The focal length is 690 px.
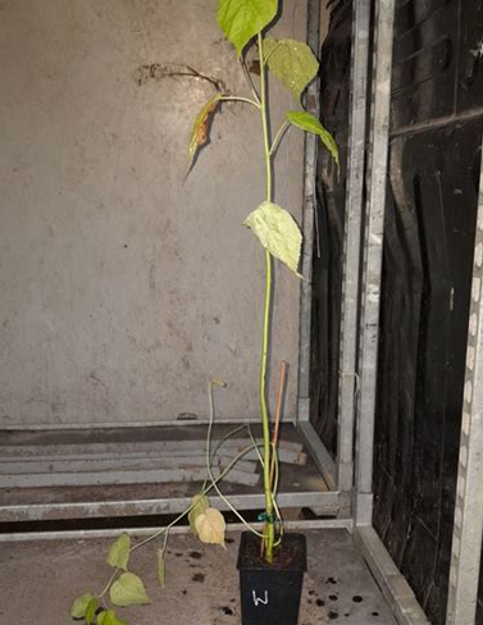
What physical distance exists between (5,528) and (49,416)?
645 millimetres

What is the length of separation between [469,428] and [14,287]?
211 centimetres

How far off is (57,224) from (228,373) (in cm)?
90

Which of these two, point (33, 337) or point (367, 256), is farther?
point (33, 337)

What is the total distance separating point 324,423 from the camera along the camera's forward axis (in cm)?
248

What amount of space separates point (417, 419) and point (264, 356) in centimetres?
41

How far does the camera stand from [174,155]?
8.81 feet

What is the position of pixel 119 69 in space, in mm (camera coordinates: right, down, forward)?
(-452, -902, 2615)

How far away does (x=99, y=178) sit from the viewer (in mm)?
2685

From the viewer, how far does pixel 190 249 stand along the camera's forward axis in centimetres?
275

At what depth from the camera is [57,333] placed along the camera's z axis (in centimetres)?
278

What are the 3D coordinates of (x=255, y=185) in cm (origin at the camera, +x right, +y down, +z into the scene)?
(6, -50, 272)

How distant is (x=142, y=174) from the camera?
269 cm

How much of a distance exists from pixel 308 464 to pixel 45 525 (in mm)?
889

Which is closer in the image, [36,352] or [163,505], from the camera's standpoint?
[163,505]

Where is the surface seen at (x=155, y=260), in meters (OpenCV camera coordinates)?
(-0.34, -0.20, 2.76)

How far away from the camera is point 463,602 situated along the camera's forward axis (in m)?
1.10

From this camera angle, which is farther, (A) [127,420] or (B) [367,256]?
(A) [127,420]

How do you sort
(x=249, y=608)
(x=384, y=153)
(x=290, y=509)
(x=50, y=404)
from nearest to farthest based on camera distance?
(x=249, y=608)
(x=384, y=153)
(x=290, y=509)
(x=50, y=404)

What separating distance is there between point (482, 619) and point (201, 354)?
5.83 feet

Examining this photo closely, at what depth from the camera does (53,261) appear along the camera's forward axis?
8.95 feet

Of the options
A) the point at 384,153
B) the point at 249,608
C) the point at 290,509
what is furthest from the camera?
the point at 290,509

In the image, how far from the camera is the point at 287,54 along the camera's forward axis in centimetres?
132
